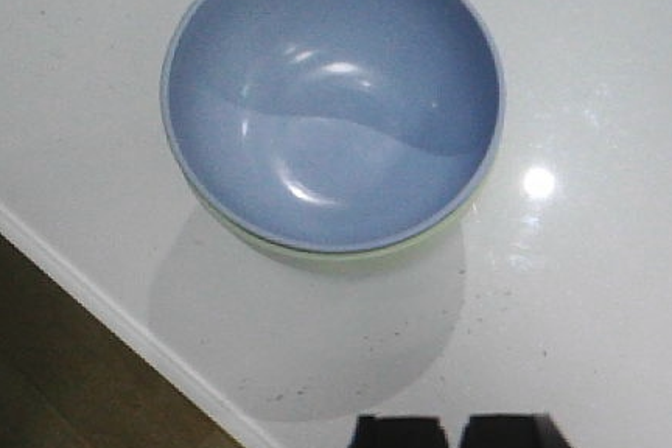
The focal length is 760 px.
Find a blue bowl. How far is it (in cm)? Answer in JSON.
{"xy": [332, 78], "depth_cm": 36.4}
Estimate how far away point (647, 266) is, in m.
0.360
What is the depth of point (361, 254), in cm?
29.4
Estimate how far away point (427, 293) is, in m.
0.351
